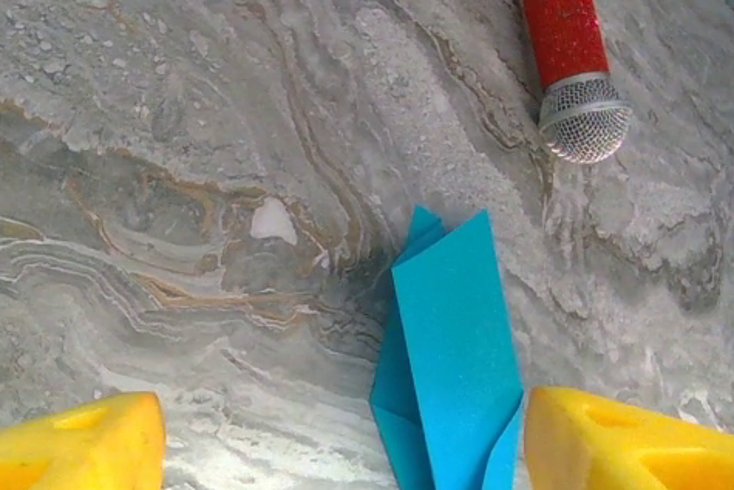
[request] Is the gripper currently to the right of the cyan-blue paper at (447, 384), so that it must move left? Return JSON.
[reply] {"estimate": false}
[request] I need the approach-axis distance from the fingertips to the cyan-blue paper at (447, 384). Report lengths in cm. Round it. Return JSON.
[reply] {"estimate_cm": 13}
